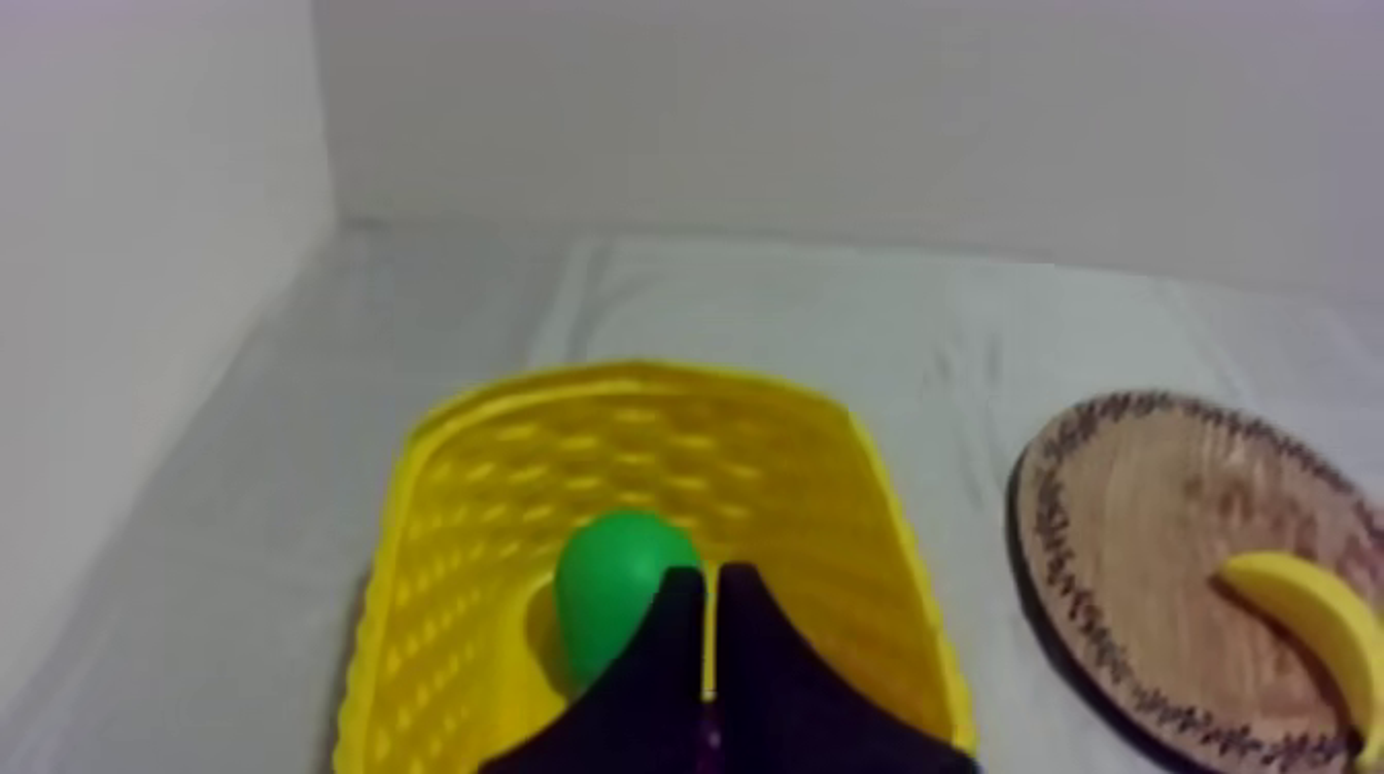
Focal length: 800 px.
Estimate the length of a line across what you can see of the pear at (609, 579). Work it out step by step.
Actual span ≈ 6.5 cm
Edges: (557, 635), (664, 521)
Apparent span = sqrt((664 - 557)^2 + (635 - 521)^2) = 156 px
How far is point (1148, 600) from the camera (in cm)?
36.2
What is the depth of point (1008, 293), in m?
0.621
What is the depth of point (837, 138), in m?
0.645
